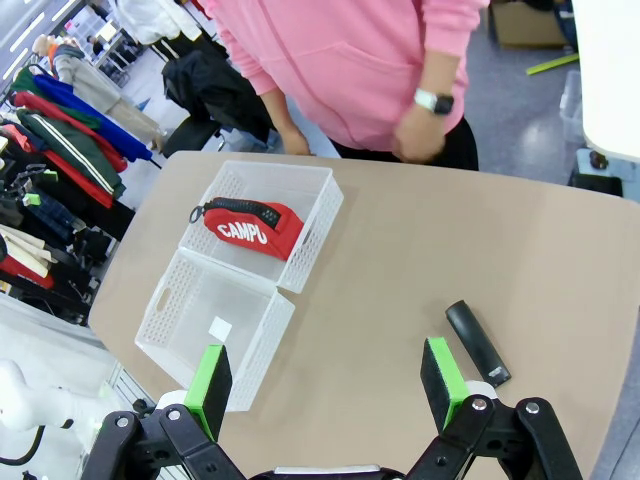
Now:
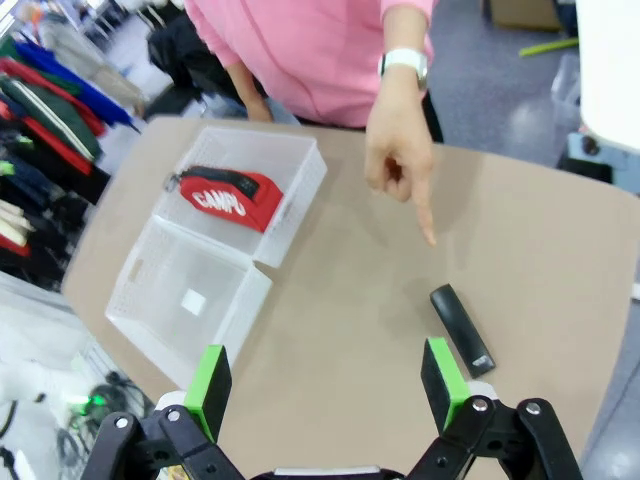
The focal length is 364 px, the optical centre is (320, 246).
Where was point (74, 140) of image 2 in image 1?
[95, 174]
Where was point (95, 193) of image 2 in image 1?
[117, 227]
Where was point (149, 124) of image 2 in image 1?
[169, 158]
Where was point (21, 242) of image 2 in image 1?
[44, 274]
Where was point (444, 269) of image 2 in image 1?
[459, 287]
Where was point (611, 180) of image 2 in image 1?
[621, 193]
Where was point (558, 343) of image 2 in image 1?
[571, 351]
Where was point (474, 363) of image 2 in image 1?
[490, 374]
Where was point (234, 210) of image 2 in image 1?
[256, 239]
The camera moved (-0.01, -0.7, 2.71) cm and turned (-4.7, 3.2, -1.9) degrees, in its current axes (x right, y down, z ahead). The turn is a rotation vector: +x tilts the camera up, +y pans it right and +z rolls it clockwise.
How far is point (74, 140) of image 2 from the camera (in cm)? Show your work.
In image 1: (95, 174)
Lens distortion: too large to triangulate
Depth by eye ≈ 149.8 cm
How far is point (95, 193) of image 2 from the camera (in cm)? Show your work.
In image 1: (117, 227)
Lens distortion: too large to triangulate
Depth by eye ≈ 179.4 cm
